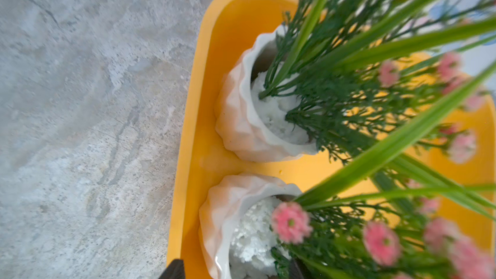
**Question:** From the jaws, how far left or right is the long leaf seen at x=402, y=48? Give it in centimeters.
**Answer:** right 6.4 cm

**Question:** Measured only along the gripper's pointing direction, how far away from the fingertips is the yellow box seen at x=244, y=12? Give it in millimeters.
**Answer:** 111 mm

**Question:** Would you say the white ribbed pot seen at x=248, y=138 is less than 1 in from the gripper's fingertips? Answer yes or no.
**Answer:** no

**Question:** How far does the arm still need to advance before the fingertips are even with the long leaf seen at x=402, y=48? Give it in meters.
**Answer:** 0.023 m

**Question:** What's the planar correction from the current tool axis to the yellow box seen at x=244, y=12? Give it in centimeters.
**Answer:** right 0.5 cm, up 11.1 cm

